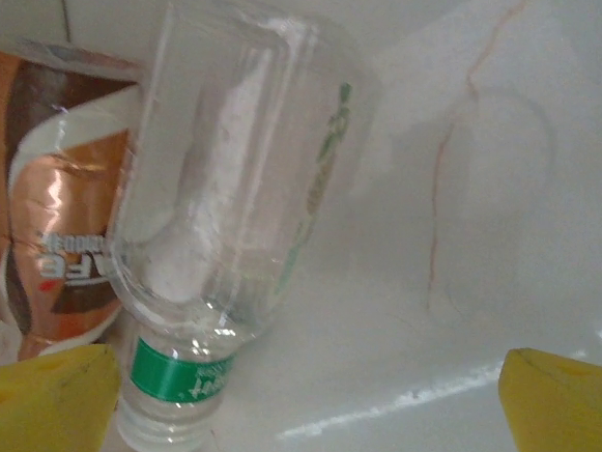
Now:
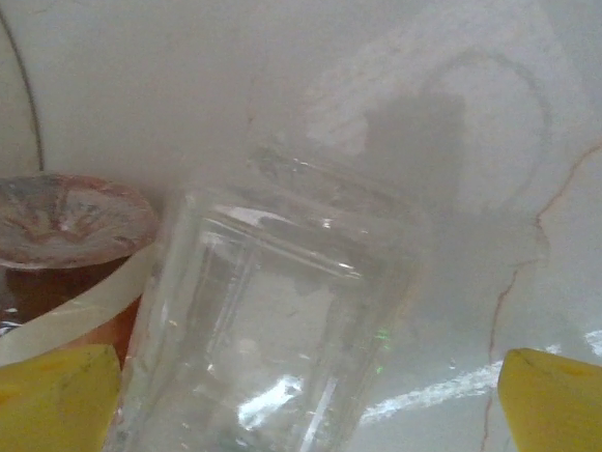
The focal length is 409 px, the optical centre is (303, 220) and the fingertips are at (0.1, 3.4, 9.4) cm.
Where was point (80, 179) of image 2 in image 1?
[95, 54]
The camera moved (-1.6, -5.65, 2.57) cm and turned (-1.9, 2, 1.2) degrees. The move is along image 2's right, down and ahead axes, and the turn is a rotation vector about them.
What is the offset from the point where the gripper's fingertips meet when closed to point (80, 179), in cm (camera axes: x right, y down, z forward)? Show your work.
In image 1: (95, 54)
Lens distortion: small
Without the rotation = (95, 54) rotated by (1.9, -2, -1.2) degrees = (70, 39)
Parallax in y = 39 − 179 = -140 px
Pixels from centre = 39 − 220 = -181 px
Depth = (focal length × move down − pixels from centre × move ahead) / parallax = (409 × (-5.65) − (-181) × 2.57) / (-140) = (-2310.85 − (-465.17)) / (-140) = -1845.68 / (-140) = 13.2 cm
Right of the camera = (x − centre x) × depth / focal length = (80 − 303) × 13.2 / 409 = -7.2 cm
Down from the camera = (y − centre y) × depth / focal length = (179 − 220) × 13.2 / 409 = -1.3 cm
From the fingertips = (right, down, depth) − fingertips = (-7.2, -1.3, 13.2) − (0.1, 3.4, 9.4) = (-7.3, -4.7, 3.8) cm
If I closed now, would that point be between the fingertips? no
